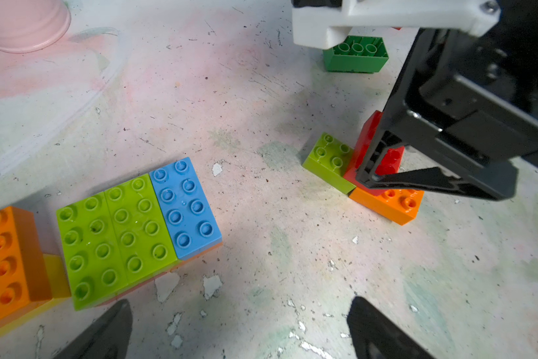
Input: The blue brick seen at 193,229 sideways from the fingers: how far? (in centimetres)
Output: Left by 3.2 centimetres.
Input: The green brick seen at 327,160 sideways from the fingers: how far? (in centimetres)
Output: Right by 7.7 centimetres.
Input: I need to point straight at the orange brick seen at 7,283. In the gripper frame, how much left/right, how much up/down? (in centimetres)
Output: Left by 14.1 centimetres / down by 2.7 centimetres.
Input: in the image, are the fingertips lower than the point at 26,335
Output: No.
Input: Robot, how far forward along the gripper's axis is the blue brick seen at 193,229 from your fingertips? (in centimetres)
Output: Approx. 5.6 centimetres.
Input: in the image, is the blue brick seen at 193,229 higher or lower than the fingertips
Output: Higher.
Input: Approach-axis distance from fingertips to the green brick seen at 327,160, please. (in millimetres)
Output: Approx. 118 millimetres.
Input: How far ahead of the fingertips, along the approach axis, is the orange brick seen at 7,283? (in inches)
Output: Approx. 1.2 inches.
